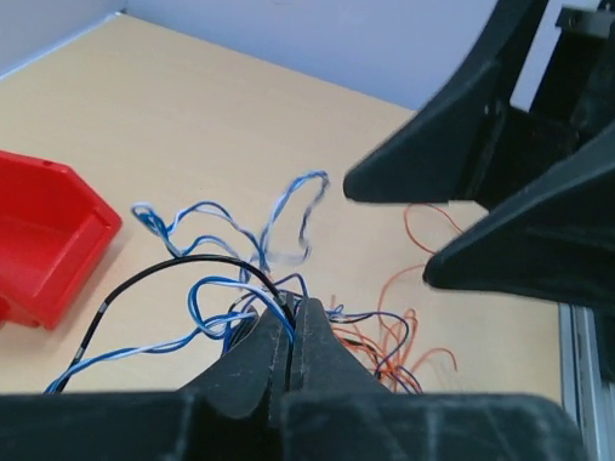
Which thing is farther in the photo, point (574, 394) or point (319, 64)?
point (319, 64)

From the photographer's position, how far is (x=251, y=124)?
0.620 metres

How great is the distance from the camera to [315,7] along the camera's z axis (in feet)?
2.281

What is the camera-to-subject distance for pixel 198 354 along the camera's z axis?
1.253ft

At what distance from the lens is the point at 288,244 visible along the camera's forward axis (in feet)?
1.586

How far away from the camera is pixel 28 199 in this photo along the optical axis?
42.1 centimetres

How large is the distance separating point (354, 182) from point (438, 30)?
546 mm

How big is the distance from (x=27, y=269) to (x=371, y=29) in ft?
1.771

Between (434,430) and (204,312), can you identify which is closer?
(434,430)

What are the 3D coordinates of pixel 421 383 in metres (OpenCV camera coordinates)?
(0.097, 0.131, 0.396)

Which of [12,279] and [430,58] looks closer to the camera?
[12,279]

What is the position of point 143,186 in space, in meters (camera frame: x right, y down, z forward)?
(-0.173, -0.046, 0.508)

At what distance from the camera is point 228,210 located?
1.650ft

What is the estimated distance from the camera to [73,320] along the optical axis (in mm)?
385

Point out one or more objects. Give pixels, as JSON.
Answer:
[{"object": "black wire", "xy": [166, 263]}]

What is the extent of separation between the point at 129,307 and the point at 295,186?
228 millimetres

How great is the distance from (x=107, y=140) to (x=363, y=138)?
12.45 inches

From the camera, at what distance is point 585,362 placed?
43.6 cm
